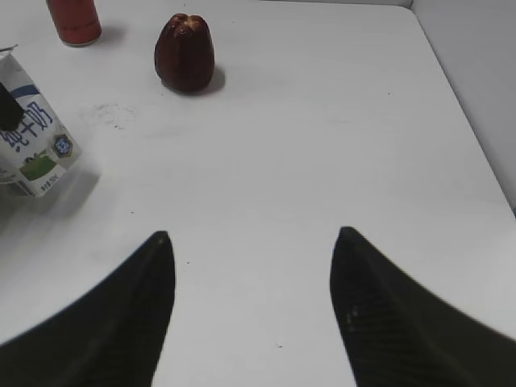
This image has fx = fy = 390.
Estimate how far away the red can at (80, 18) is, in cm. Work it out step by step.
Real size ≈ 5.8 cm
Edge pixels: (55, 26), (96, 13)
Apparent size = √((96 − 55)² + (26 − 13)²) = 43 px
Depth = focal length × real size / apparent size = 390 × 5.8 / 43 = 52.6 cm
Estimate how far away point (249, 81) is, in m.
0.494
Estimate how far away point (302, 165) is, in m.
0.403
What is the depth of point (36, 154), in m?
0.336
